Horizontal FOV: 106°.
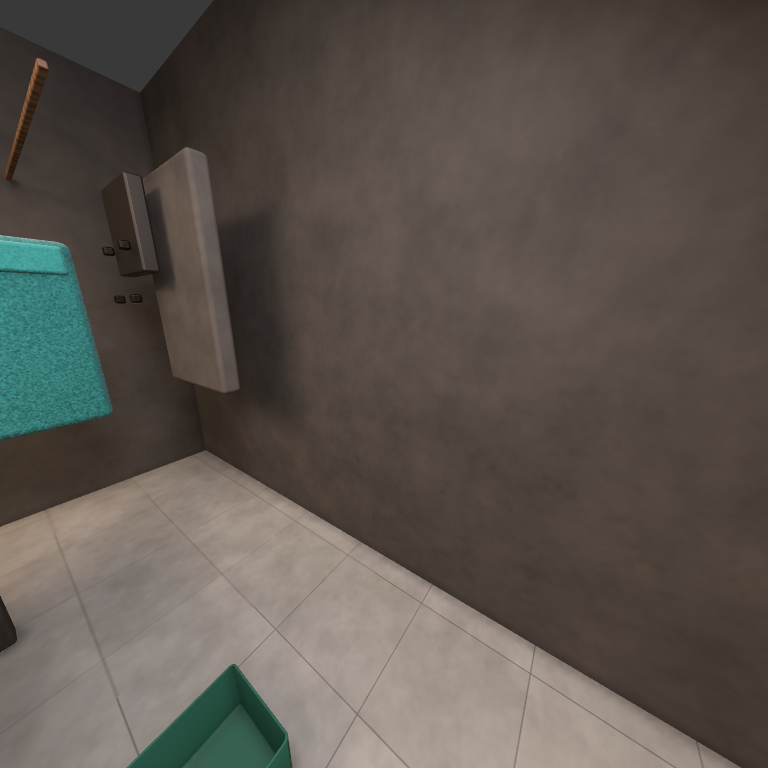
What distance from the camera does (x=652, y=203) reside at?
61.8 centimetres

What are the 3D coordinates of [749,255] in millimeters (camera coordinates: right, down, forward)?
(714, -251, 558)

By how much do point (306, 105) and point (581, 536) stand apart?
1758 millimetres

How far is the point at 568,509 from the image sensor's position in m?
0.850

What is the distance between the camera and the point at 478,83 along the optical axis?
2.468 ft

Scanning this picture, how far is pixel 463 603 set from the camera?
1.155m

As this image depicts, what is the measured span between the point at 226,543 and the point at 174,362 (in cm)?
95.7

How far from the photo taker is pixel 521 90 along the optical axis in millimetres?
704

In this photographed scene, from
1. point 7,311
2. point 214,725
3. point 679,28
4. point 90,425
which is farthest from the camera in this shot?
point 90,425

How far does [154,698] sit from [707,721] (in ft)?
5.174

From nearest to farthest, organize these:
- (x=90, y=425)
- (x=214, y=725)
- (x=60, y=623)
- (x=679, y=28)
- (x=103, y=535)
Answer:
(x=679, y=28) < (x=214, y=725) < (x=60, y=623) < (x=103, y=535) < (x=90, y=425)

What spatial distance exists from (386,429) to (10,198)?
2.227 m

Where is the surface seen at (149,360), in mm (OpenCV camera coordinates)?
(-1648, -165, 2006)

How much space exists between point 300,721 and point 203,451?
6.728 ft

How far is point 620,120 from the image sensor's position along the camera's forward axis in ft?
2.030

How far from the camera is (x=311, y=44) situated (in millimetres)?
1012

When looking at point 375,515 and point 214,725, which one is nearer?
point 214,725

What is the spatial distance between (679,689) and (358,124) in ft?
6.413

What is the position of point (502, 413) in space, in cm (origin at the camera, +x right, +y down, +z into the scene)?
(37.5, 9.3, 90.2)

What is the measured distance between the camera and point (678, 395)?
0.659 meters

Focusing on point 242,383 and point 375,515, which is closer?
point 375,515

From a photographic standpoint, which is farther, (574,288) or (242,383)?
(242,383)

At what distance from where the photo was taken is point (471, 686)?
90.3 centimetres
